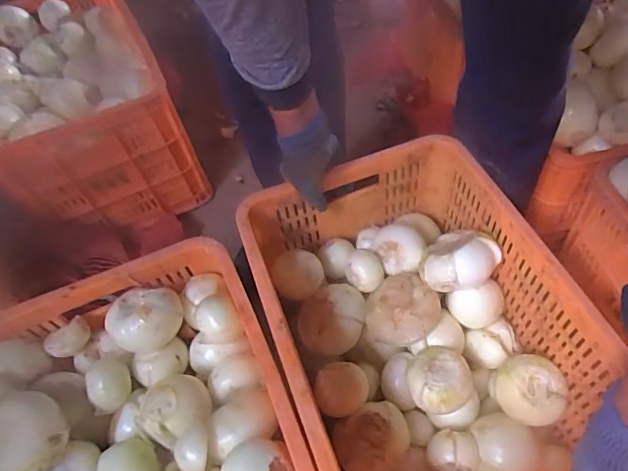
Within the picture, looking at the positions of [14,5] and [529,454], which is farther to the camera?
[14,5]

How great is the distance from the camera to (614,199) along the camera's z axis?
61.9cm

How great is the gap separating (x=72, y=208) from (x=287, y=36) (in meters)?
0.701

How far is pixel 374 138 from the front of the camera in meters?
1.198

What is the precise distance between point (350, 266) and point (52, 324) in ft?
1.388

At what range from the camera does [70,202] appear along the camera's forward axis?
3.200 feet

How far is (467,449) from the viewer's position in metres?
0.579

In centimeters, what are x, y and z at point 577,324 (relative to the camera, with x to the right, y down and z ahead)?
(32.7, 11.1, 53.1)

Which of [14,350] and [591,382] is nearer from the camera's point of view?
[591,382]

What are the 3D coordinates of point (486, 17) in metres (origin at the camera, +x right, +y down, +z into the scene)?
(0.207, -0.256, 0.537)

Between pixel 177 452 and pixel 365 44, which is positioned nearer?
pixel 177 452

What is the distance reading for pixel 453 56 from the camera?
3.241ft

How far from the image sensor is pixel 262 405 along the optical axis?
561 mm

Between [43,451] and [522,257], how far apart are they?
61.9cm

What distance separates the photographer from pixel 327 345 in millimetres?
680

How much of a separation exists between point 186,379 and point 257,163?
69.3 cm

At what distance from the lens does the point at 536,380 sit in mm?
574

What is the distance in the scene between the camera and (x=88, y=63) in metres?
1.028

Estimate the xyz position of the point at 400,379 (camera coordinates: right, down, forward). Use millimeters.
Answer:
(134, 221, 675)

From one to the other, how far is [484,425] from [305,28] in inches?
21.59

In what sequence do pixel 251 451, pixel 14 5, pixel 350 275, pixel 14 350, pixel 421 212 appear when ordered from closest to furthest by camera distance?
pixel 251 451
pixel 14 350
pixel 350 275
pixel 421 212
pixel 14 5

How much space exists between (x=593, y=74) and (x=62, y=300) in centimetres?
85.0

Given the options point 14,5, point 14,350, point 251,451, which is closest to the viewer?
point 251,451
